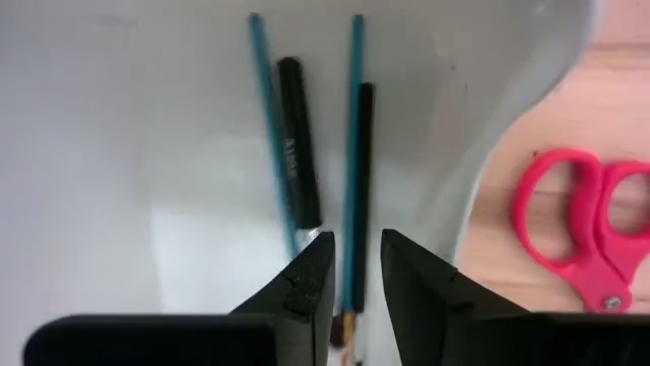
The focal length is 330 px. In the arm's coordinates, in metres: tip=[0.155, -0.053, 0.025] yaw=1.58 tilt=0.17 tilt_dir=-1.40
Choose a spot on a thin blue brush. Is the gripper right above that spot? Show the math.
Thin blue brush: at (256, 24)
Spot straight below the gripper: (365, 199)
Offset right in the image ≈ -0.043 m
Offset up in the image ≈ 0.070 m
Image right, in the arm's axes = (cos(yaw), sin(yaw)) = (cos(1.58), sin(1.58)) = (-0.009, 1.000)
Image up, in the arm's axes = (-sin(yaw), cos(yaw)) = (-1.000, -0.009)
Move = offset right · image right + offset up · image up = -0.043 · (-0.009, 1.000) + 0.070 · (-1.000, -0.009) = (-0.070, -0.044) m
New position = tip + move = (0.155, -0.053) + (-0.070, -0.044) = (0.085, -0.097) m
Distance to move = √((-0.070)² + (-0.044)²) = 0.083 m
Lined up (within 0.02 m)? 0.083 ≥ 0.02, so no
